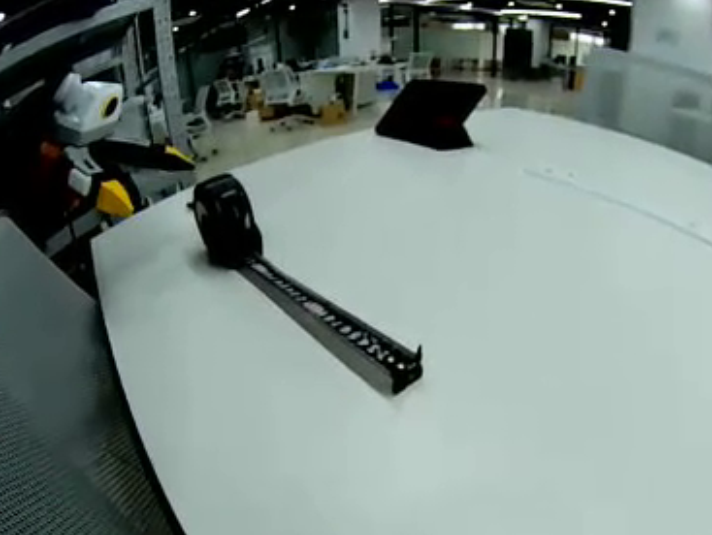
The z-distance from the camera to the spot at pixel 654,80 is 89.6 centimeters.
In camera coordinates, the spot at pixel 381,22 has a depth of 534.2 centimeters.
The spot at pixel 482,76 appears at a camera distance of 527.7 centimeters.
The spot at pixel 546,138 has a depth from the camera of 73.9 centimeters.
